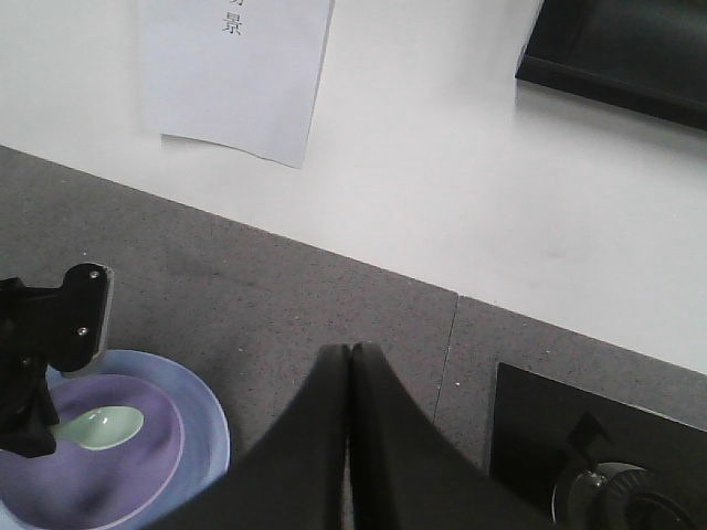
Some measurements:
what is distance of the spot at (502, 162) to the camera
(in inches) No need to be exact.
25 in
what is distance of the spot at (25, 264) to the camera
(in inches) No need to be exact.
25 in
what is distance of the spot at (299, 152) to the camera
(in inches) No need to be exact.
27 in
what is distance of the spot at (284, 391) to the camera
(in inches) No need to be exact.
22 in
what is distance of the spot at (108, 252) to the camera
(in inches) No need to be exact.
27 in
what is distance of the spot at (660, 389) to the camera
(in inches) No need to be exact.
26 in
